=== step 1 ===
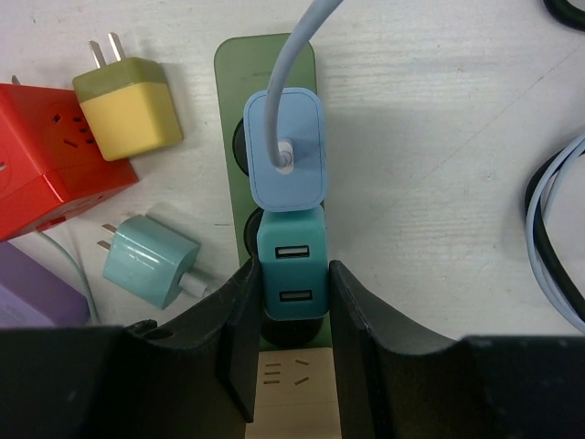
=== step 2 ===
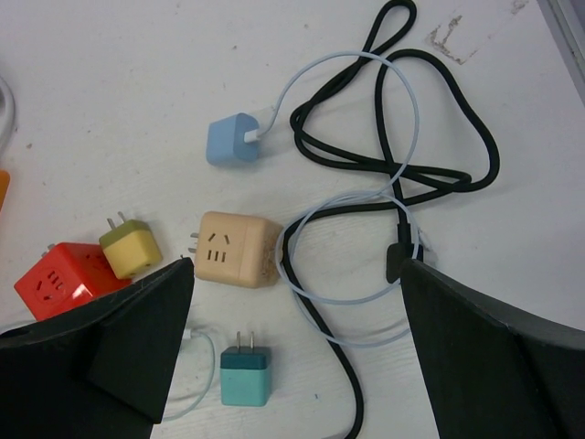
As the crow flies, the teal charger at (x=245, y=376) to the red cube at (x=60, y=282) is 0.175 meters.
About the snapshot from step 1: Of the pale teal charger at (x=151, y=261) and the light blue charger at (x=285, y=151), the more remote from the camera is the pale teal charger.
